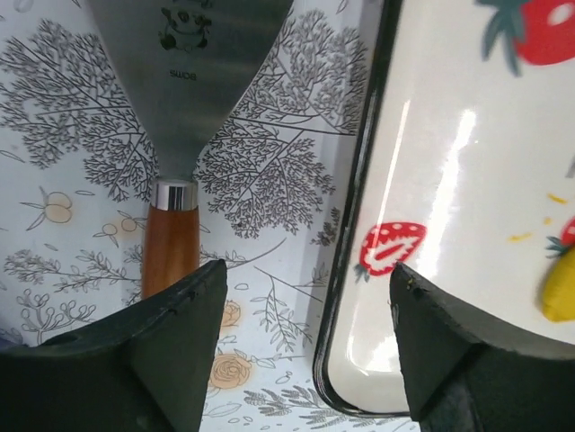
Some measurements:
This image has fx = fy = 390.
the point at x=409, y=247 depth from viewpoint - 200 mm
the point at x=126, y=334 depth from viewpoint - 79 mm
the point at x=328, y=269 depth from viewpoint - 203 mm
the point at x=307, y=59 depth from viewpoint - 163 mm
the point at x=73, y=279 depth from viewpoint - 190 mm
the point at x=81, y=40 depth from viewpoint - 153 mm
